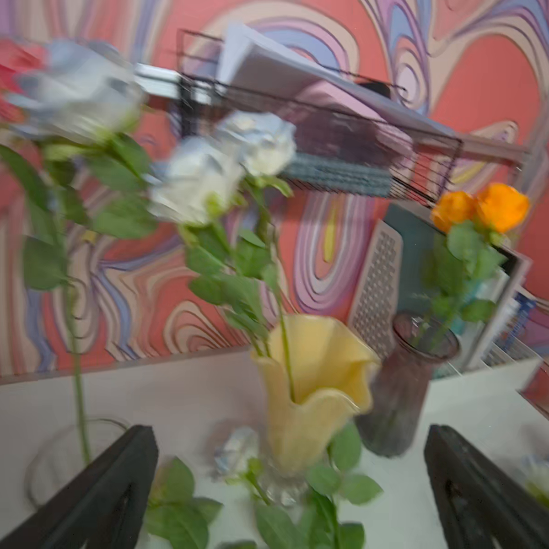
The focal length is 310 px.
left or right from the gripper to the yellow vase = right
jaw tips to the pink rose forward along the gripper's pointing direction = 20.6 centimetres
the pink rose horizontal side vs hand = left
